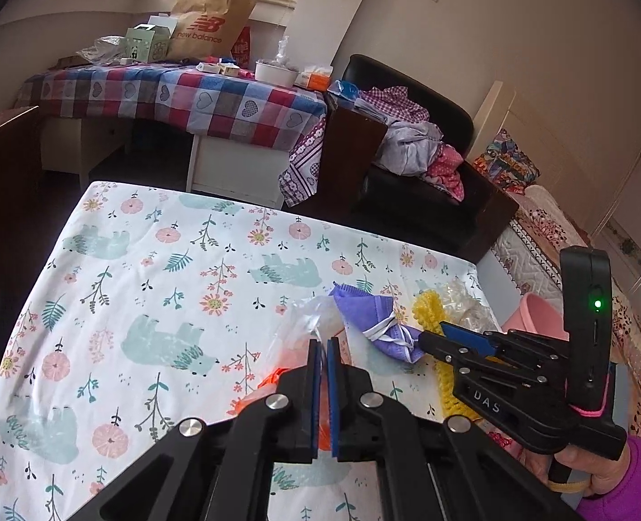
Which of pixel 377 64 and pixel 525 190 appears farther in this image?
pixel 525 190

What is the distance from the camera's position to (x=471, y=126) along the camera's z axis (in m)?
1.332

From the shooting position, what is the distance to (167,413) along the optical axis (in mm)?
127

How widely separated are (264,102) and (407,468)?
35.91 inches

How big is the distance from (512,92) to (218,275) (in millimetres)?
1903

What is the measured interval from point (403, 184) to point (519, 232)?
0.605 meters

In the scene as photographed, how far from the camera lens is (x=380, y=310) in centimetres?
21.9

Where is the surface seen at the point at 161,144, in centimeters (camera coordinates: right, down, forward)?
(-84.8, -63.3, 123.0)

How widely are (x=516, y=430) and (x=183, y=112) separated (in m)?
1.002

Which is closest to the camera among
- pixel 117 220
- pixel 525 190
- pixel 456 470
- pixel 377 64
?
pixel 456 470

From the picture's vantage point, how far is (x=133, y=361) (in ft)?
0.459

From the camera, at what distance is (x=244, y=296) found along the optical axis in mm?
214

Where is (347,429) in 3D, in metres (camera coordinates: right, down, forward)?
(0.008, 0.048, 0.069)

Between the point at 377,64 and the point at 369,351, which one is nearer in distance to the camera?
the point at 369,351

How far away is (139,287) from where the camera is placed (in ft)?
0.589

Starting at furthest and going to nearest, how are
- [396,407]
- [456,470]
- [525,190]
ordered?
1. [525,190]
2. [396,407]
3. [456,470]

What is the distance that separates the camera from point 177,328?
0.171 m

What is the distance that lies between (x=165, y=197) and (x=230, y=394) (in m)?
0.205

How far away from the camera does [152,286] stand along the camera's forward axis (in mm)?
185

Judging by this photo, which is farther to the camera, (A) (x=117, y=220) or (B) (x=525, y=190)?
(B) (x=525, y=190)

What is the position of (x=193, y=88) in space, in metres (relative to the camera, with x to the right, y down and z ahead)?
(-0.394, -0.539, 0.682)

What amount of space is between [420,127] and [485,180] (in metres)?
0.370

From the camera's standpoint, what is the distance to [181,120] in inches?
29.19
